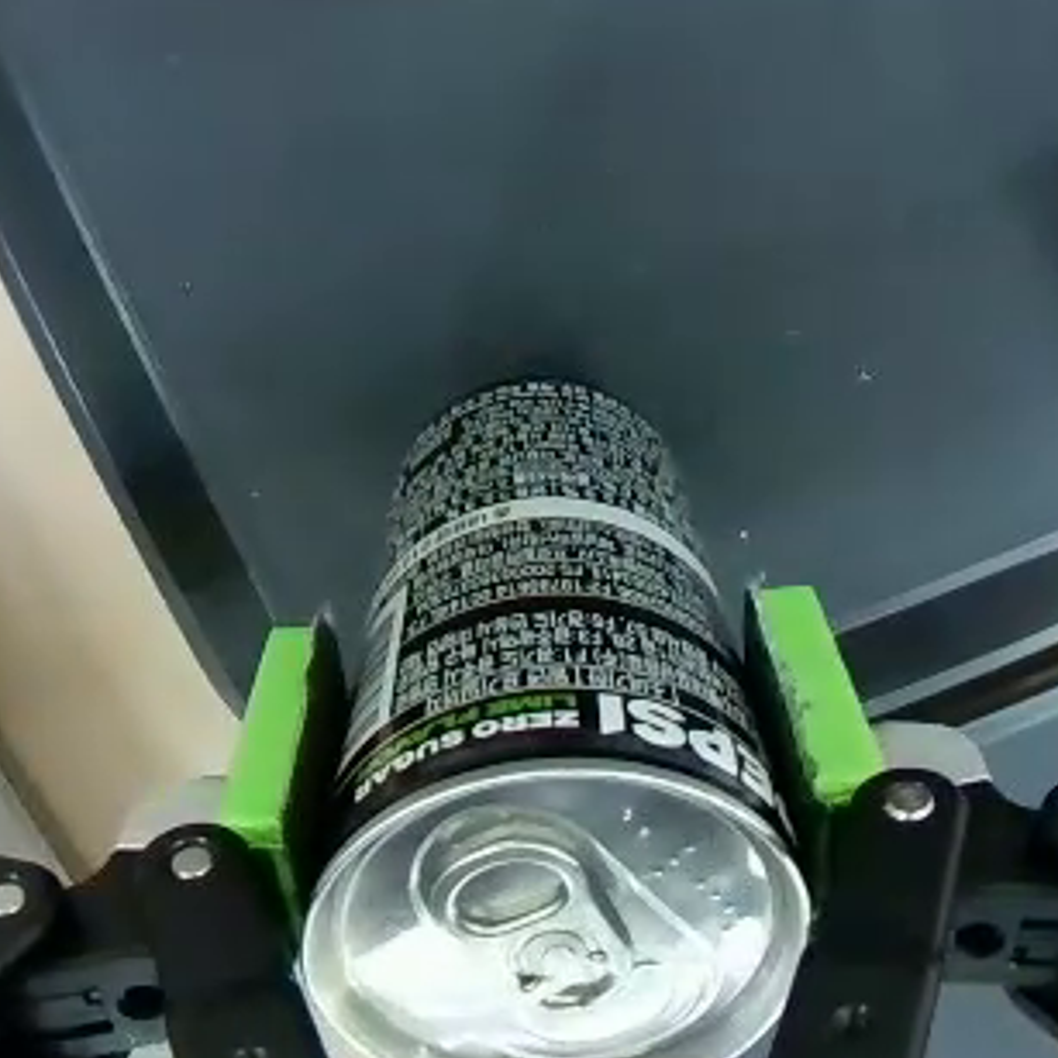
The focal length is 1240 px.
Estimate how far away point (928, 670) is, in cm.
24.7
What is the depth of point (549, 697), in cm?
11.0
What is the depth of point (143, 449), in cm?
24.1
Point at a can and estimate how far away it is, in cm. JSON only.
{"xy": [560, 887], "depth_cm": 10.4}
